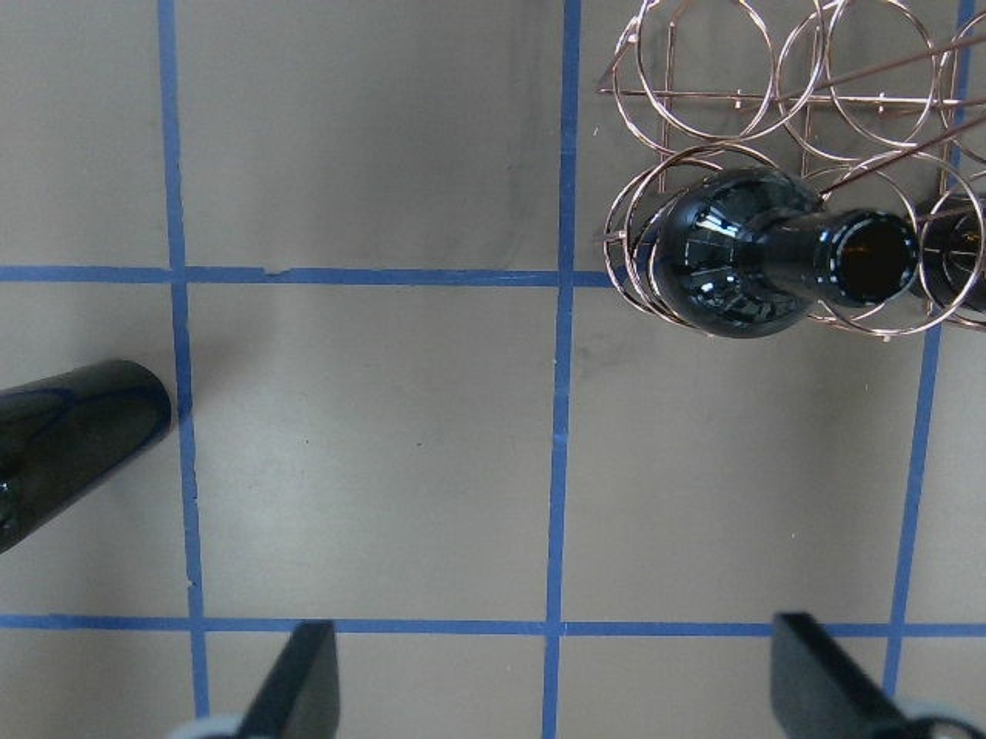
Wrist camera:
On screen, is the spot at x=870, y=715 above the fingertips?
No.

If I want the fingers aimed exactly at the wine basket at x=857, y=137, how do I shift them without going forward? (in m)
Right: 0.209 metres, then up: 0.175 metres.

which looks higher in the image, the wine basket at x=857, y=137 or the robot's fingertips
The wine basket at x=857, y=137.

